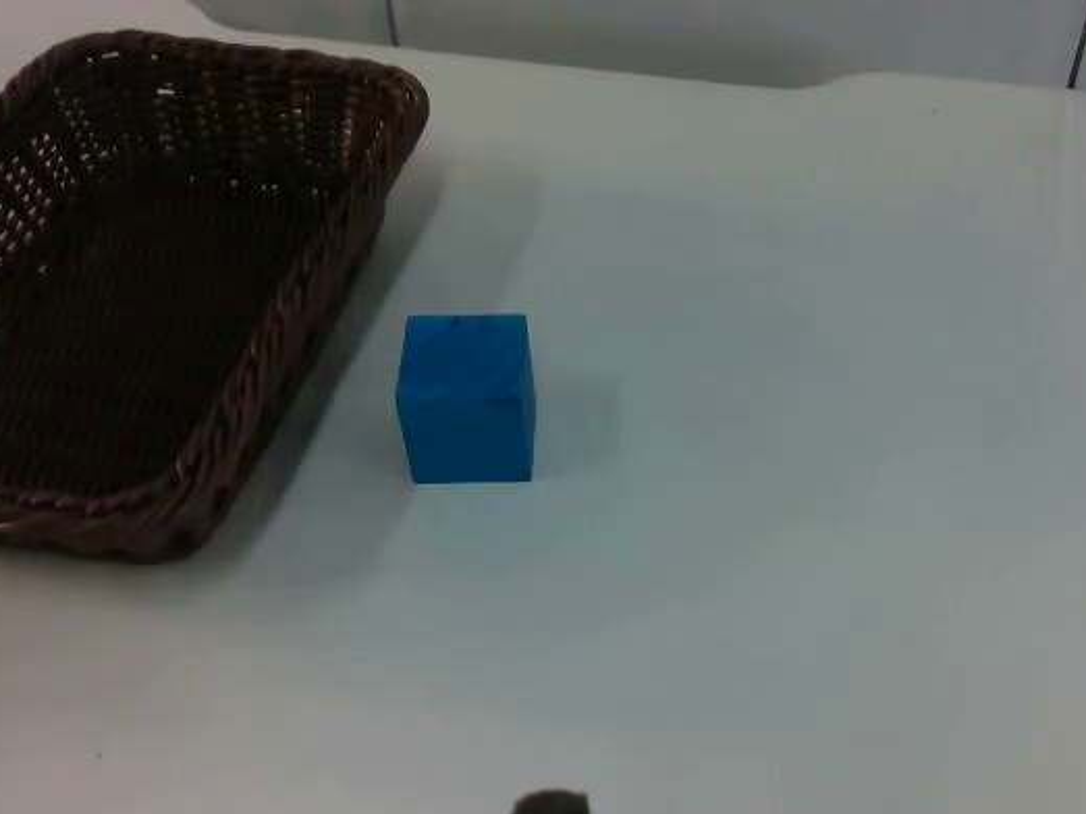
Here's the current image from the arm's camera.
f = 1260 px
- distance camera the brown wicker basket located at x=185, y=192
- 593 millimeters
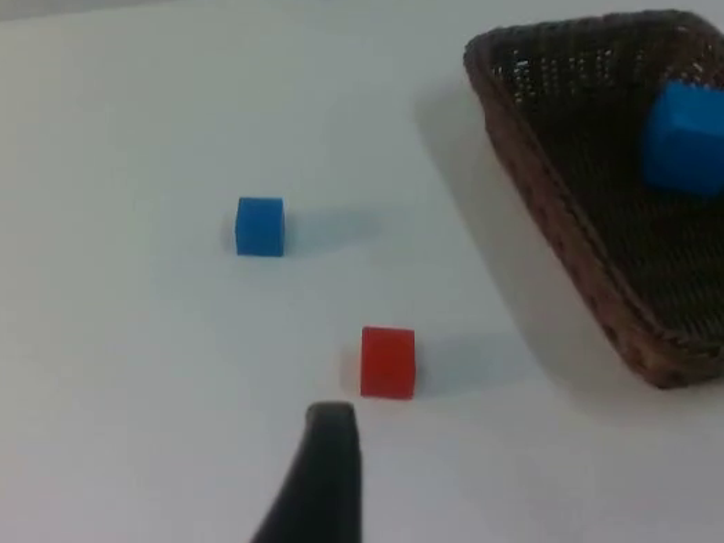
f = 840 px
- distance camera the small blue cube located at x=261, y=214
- 536 millimeters
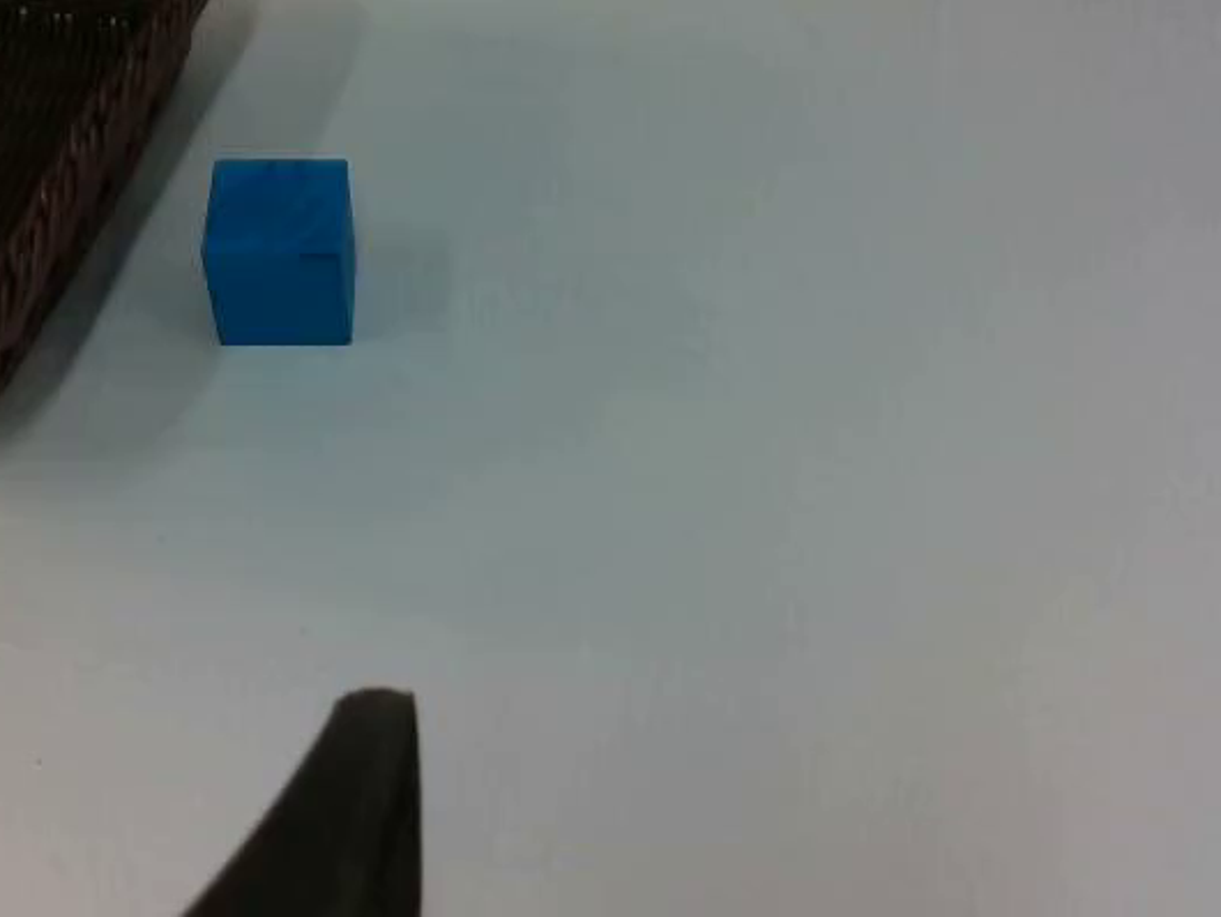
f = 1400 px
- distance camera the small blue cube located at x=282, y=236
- 471 millimeters
